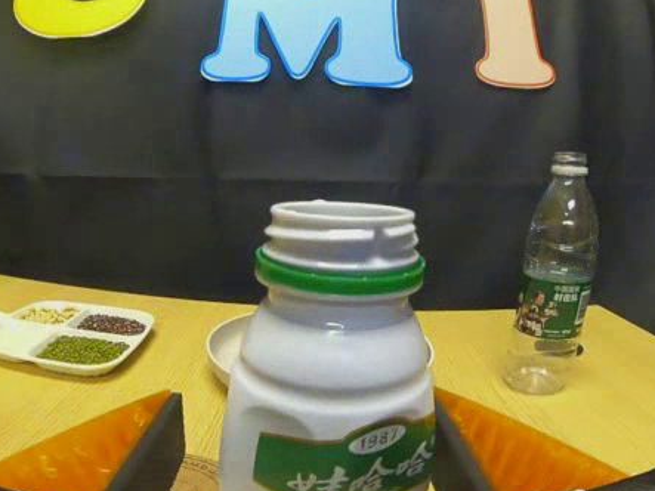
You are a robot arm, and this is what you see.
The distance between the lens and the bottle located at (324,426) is 103 millimeters.
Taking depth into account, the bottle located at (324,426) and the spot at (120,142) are 693 millimeters apart.
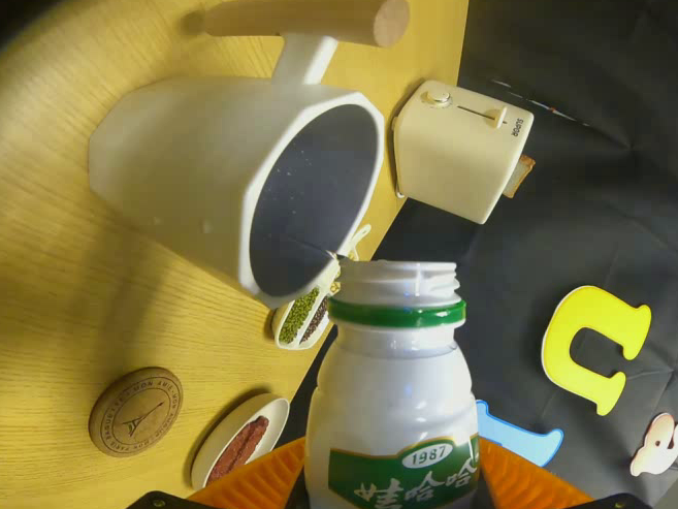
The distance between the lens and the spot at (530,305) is 622 millimeters.
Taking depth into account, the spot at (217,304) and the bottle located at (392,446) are 211 millimeters apart.
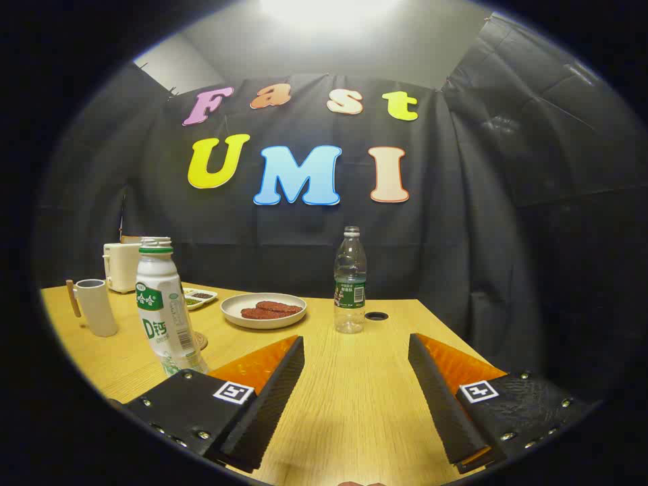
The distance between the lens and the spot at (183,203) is 825 millimeters.
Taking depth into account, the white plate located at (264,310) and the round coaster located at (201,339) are 190 millimeters apart.
